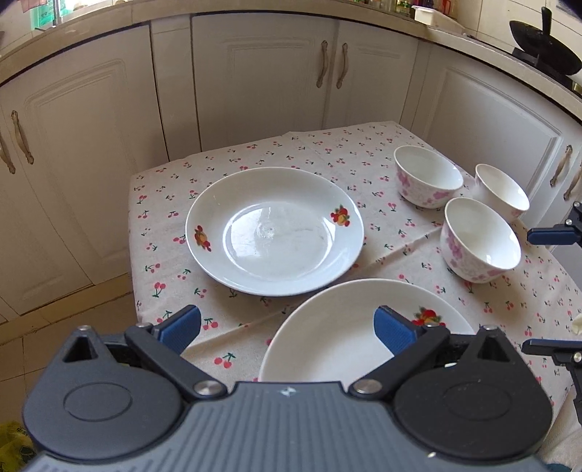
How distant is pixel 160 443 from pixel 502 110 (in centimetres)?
94.8

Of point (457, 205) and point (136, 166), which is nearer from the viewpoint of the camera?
point (457, 205)

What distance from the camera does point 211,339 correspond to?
212 millimetres

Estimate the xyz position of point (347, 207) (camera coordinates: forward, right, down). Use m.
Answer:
(0.296, 0.066, -0.041)

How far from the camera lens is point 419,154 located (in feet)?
1.22

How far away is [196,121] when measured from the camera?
582 mm

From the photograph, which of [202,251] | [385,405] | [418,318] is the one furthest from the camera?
[202,251]

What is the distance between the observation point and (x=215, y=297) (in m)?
0.25

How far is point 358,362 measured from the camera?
20.9 centimetres

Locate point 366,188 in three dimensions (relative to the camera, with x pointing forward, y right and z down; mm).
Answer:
(370, 111, -80)

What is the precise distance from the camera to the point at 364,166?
1.356ft

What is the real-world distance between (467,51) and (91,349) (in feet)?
3.16

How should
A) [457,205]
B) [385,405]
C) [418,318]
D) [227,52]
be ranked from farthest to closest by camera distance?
[227,52] > [457,205] > [418,318] > [385,405]

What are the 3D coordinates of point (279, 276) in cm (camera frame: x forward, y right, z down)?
(26.0, -0.9, 3.0)

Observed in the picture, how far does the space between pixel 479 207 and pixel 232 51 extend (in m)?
0.58

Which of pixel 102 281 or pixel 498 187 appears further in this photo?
pixel 102 281

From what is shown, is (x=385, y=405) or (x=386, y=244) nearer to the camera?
(x=385, y=405)

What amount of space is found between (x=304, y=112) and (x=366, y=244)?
0.57 m

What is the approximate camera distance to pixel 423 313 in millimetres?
212

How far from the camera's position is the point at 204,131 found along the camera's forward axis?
614mm

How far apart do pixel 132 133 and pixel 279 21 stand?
1.423ft

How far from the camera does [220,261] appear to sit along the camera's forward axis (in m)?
0.26

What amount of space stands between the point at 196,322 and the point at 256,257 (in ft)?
0.51
